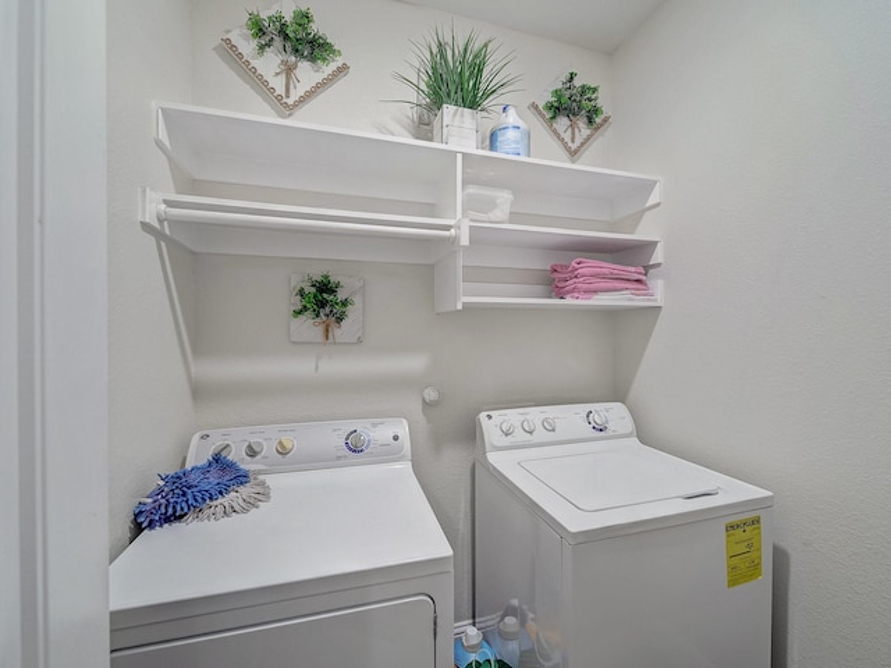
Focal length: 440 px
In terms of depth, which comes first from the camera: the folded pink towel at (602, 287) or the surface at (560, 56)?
The folded pink towel at (602, 287)
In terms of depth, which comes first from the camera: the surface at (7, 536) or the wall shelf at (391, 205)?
The surface at (7, 536)
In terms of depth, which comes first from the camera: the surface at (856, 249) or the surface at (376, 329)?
The surface at (856, 249)
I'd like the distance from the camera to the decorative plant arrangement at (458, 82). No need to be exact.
5 ft
